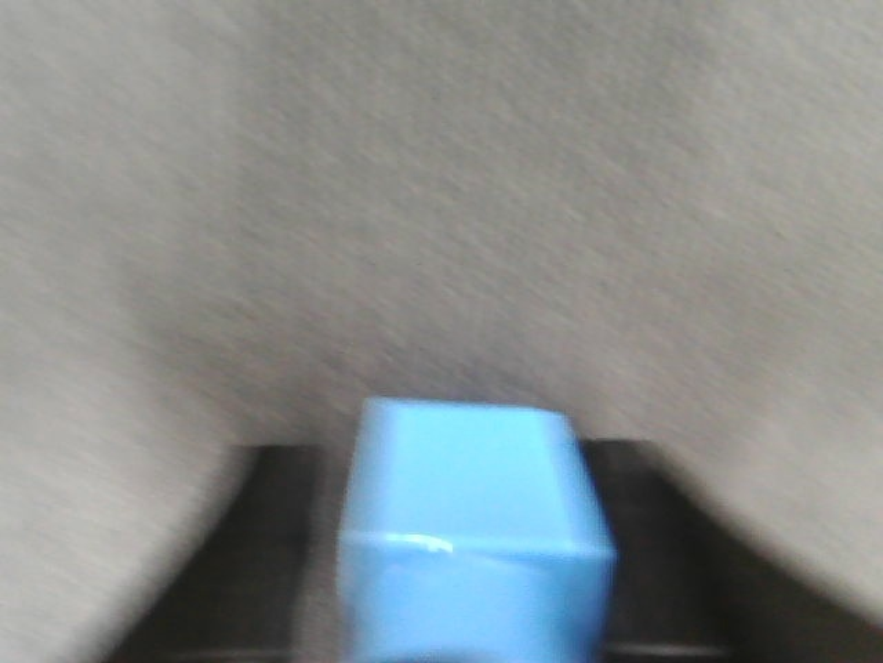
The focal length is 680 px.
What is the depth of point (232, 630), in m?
0.073
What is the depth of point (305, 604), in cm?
12.6
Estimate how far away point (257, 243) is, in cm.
11.1
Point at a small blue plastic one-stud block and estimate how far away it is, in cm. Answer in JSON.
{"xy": [479, 555], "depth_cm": 8.2}
